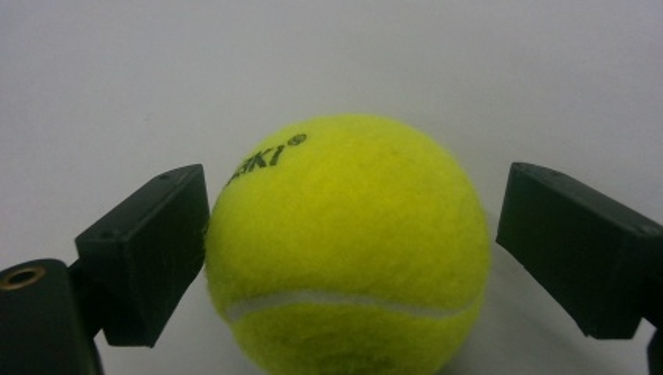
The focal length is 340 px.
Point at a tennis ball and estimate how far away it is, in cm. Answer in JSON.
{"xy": [346, 242], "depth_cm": 5.6}
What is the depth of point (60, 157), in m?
0.162
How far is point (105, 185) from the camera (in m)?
0.151
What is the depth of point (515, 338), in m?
0.100
